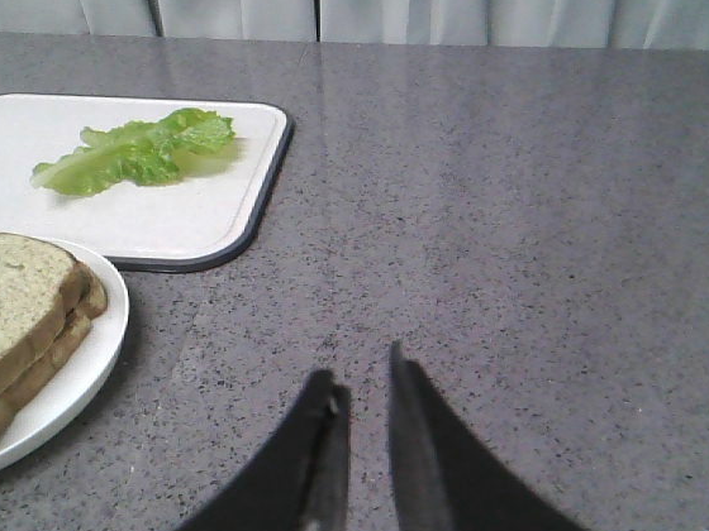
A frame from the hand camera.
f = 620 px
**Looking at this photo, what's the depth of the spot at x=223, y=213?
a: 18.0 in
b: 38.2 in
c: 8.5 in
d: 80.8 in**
a

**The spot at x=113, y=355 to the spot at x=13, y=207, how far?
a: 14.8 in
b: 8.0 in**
b

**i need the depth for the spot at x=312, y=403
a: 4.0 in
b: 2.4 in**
a

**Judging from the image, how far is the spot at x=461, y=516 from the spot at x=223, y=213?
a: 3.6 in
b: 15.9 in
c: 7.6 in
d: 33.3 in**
b

